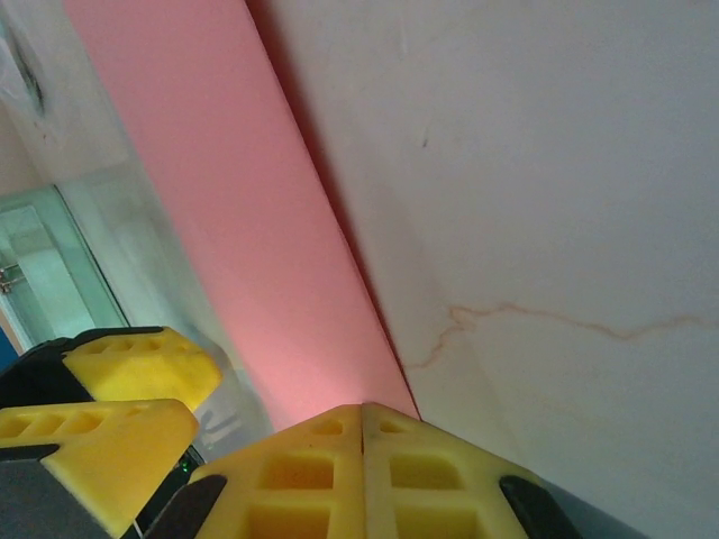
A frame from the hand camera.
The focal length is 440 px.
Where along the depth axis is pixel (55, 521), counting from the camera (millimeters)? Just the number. 132
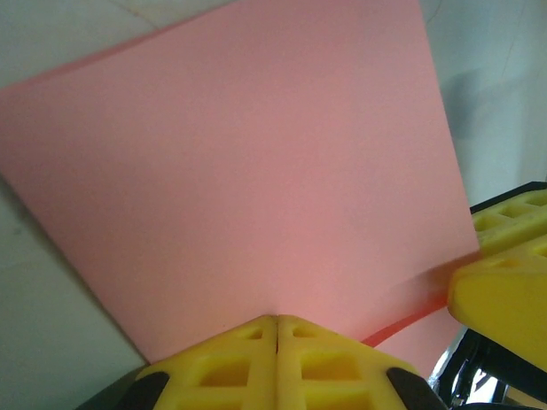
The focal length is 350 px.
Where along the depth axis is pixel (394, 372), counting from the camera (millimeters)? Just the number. 63
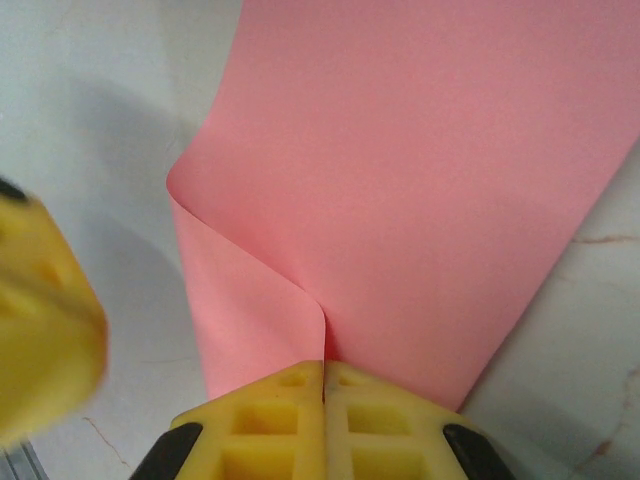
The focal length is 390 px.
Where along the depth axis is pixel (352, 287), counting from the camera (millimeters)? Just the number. 90
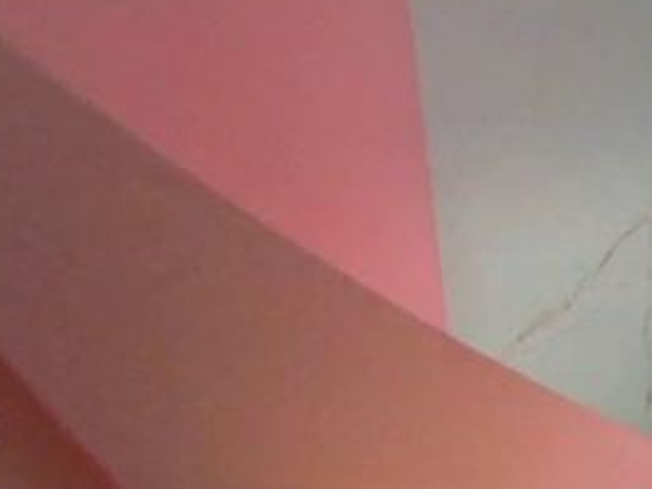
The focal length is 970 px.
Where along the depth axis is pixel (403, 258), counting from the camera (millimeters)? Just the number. 124
